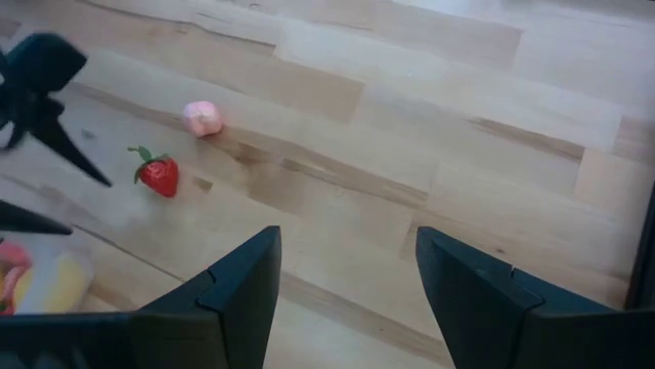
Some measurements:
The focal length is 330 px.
How far is the pink berry from me, looking through this camera? Tell me briefly. Answer: Estimated at 28.5 centimetres.
Taking depth into account, what's the distance between the pink berry located at (203,119) and the strawberry located at (158,172)? Tell me briefly. Answer: Best guess: 6.0 centimetres.
the pink berry, width
Answer in a sentence. Answer: That'd be about 3.2 centimetres.
What is the distance between the camera and the strawberry located at (158,172)? Answer in a sentence. Answer: It's roughly 28.5 centimetres from the lens.
